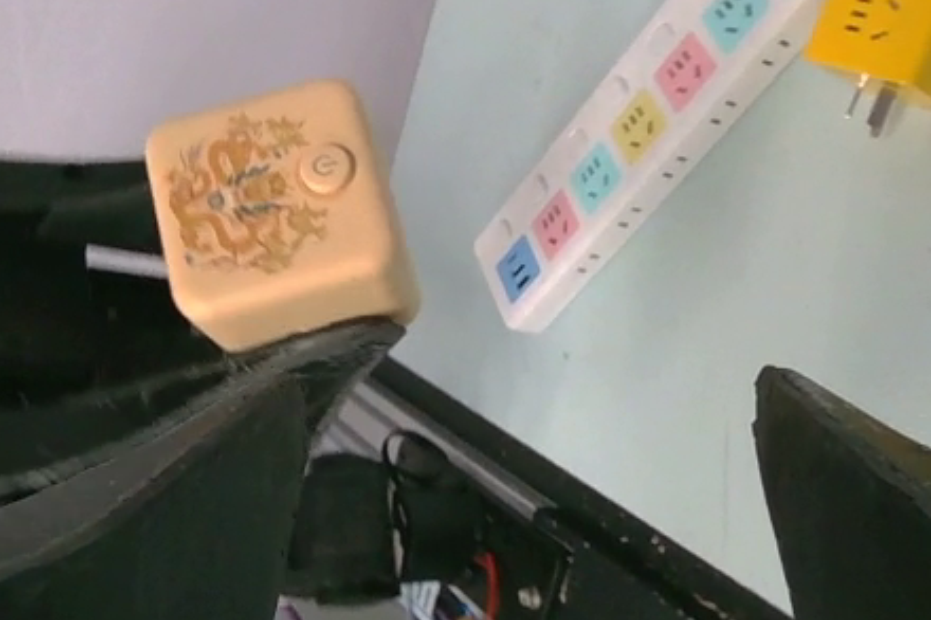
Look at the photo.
Query: Suppose a caption reads 'the white power strip appears on the right side of the yellow adapter'. Is the caption in error?
A. no B. yes
Result: B
Query: To swap the yellow adapter and the white power strip, which way should someone at the camera slide the white power strip, left or right?
A. left B. right
Result: B
